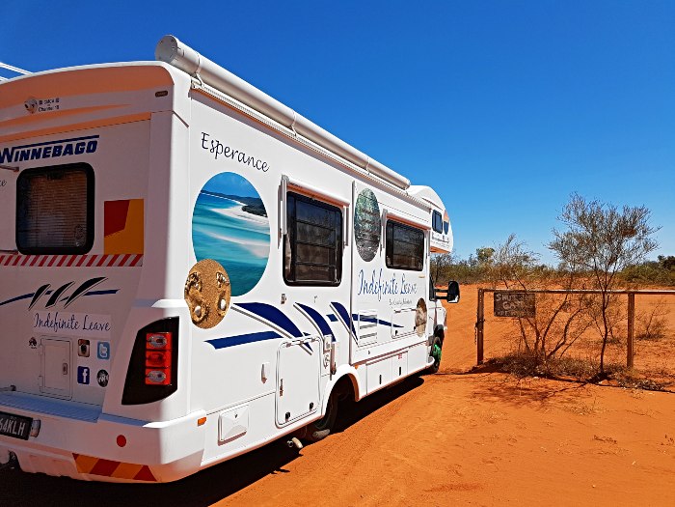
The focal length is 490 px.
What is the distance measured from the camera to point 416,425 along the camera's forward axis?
6016 mm

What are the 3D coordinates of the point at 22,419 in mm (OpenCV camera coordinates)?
(-2080, 1096, 3258)

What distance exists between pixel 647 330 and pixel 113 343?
47.3 ft

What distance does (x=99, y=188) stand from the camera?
3312 millimetres

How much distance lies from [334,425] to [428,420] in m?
1.29

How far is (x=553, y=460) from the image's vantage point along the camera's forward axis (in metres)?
5.02

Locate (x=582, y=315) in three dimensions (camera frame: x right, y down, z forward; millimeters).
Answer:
(4631, 1165, 9305)

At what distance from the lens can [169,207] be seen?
3.00 m

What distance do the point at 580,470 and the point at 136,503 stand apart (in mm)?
4013

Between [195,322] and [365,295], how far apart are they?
274 cm

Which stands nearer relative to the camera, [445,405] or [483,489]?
[483,489]

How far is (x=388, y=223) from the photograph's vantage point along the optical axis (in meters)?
6.26

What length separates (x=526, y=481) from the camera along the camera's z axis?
4492mm

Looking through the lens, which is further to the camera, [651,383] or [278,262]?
[651,383]

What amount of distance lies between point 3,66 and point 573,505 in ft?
18.9

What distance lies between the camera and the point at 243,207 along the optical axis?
3.64 m

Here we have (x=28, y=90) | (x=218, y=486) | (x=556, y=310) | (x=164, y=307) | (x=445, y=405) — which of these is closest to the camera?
(x=164, y=307)

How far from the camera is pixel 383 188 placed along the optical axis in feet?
20.1

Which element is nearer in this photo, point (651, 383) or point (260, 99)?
point (260, 99)

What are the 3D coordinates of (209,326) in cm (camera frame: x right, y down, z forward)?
(-85, 48, 326)

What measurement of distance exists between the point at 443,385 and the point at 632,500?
4.18 m

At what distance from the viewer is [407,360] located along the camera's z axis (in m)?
6.92

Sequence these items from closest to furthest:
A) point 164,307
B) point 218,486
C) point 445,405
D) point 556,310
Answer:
point 164,307 → point 218,486 → point 445,405 → point 556,310
